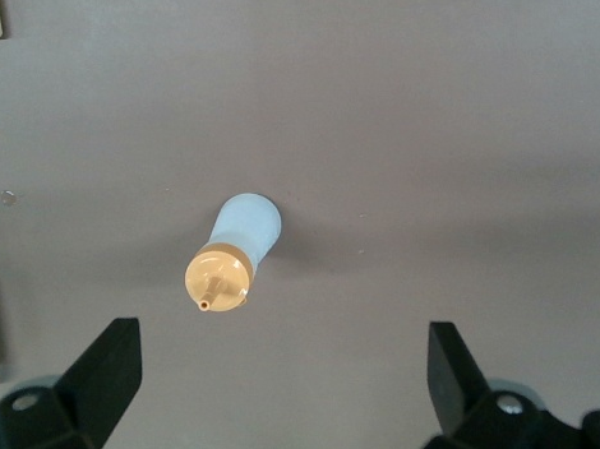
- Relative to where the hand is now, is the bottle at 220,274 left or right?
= left
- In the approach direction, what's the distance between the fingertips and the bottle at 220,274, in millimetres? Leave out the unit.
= 226
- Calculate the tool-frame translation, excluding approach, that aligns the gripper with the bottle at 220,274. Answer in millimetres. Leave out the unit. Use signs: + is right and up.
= (-68, -65)
